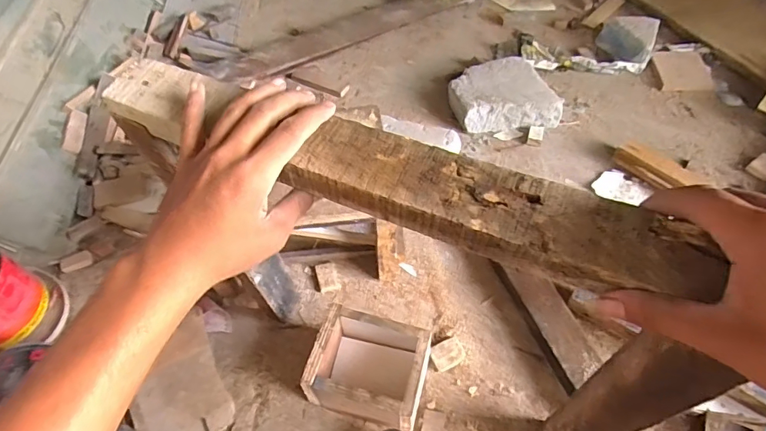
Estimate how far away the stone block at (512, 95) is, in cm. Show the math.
Opposite edges: (450, 108), (562, 98)
Real size ≈ 25.4 cm
Size in pixels = √((562 - 450)² + (108 - 98)²) = 112 px
Focal length ≈ 470 px
Depth = focal length × real size / size in pixels = 470 × 25.4 / 112 = 106.6 cm
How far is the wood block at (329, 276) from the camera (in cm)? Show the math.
Opposite edges: (324, 263), (331, 292)
Real size ≈ 5.3 cm
Size in pixels = √((331 - 324)² + (292 - 263)²) = 30 px
Depth = focal length × real size / size in pixels = 470 × 5.3 / 30 = 83.0 cm
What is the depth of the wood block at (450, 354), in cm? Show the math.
Opposite edges: (431, 362), (463, 346)
Real size ≈ 5.7 cm
Size in pixels = √((463 - 431)² + (362 - 346)²) = 36 px
Depth = focal length × real size / size in pixels = 470 × 5.7 / 36 = 74.4 cm
